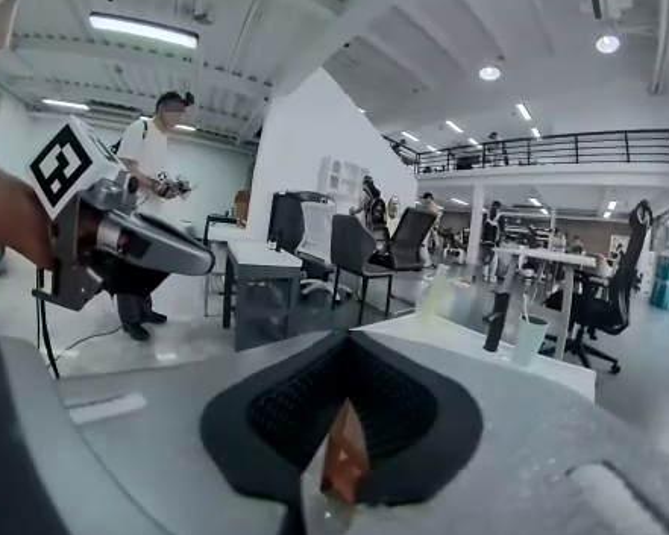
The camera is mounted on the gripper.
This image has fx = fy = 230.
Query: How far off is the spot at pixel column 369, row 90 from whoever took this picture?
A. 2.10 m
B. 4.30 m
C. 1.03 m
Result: B. 4.30 m
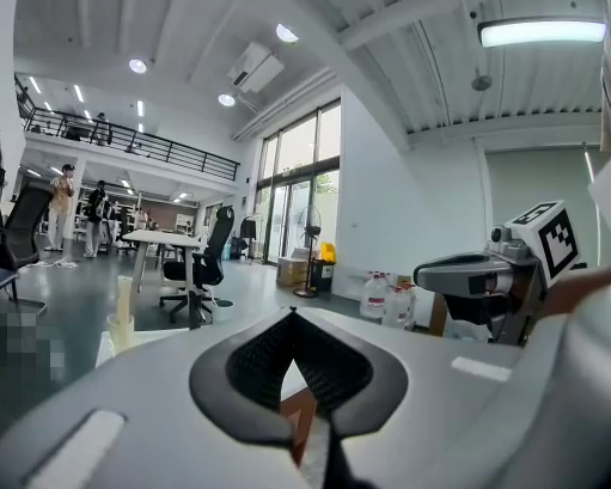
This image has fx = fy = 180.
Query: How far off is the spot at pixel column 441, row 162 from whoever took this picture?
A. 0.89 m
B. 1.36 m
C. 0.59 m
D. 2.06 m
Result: D. 2.06 m
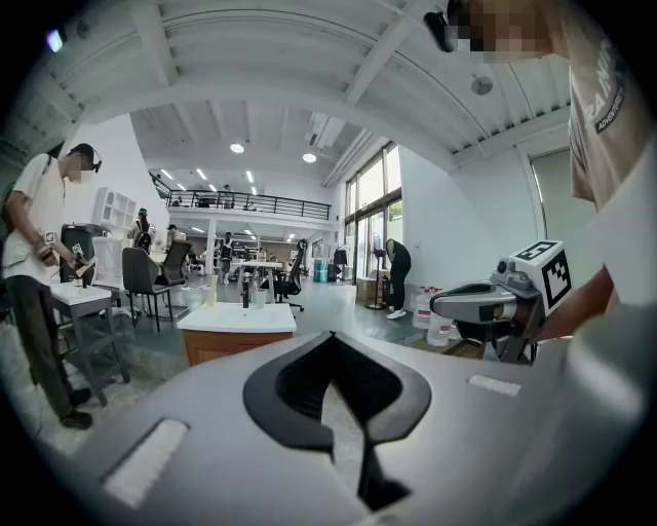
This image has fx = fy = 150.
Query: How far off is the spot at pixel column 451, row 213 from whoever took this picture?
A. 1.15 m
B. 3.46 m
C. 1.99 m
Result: C. 1.99 m
